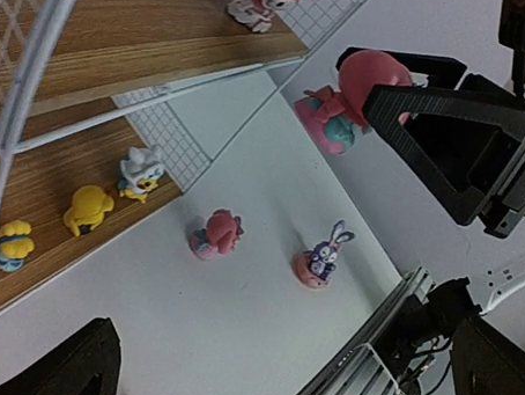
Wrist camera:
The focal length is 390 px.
Q: Would you need to subtract from the small yellowish toy seen at (14, 240)'s x-coordinate to reach the centre's x?
[A] yes [B] no
A: B
Q: If horizontal pixel positions are counted from the image's right edge, is the pink toy seen at (217, 240)'s value larger or smaller than the gripper's?
[A] larger [B] smaller
A: A
Q: Under the rule 'ignore the pink toy seen at (217, 240) unless it is the farther of it and the small yellowish toy seen at (14, 240) from the lens', is the pink toy seen at (217, 240) ignored?
[A] yes [B] no
A: B
Q: In a Ken Burns effect going from the pink toy seen at (217, 240) to the small yellowish toy seen at (14, 240), does the view drift left or right?
[A] right [B] left
A: B
